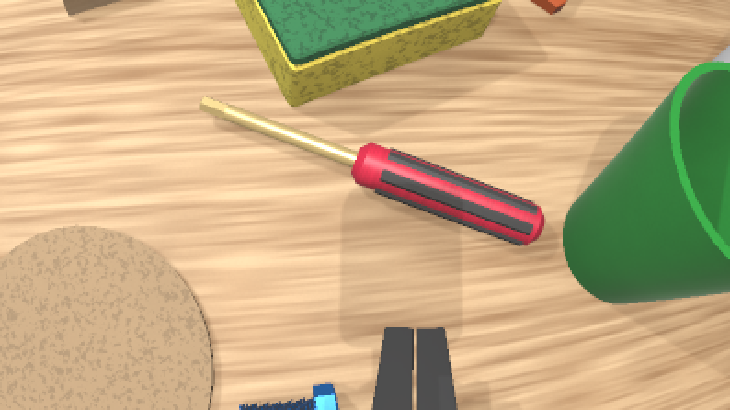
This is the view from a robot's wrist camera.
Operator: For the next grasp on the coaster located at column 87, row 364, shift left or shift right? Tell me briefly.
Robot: Left, that's it.
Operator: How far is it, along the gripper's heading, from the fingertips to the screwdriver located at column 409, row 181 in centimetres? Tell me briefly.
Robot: About 5.9 centimetres.
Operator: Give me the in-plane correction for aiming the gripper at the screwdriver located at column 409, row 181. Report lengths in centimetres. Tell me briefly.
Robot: Move 0.2 centimetres to the left and 1.8 centimetres up.
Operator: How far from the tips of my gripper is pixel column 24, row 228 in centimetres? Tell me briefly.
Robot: The fingertips are 14.2 centimetres from pixel column 24, row 228.
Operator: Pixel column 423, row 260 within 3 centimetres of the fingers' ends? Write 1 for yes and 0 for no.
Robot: 0
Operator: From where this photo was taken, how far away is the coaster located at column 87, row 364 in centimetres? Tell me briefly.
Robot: Maybe 14.9 centimetres.
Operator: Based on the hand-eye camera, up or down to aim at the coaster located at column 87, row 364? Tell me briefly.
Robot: Down in the wrist-cam view.
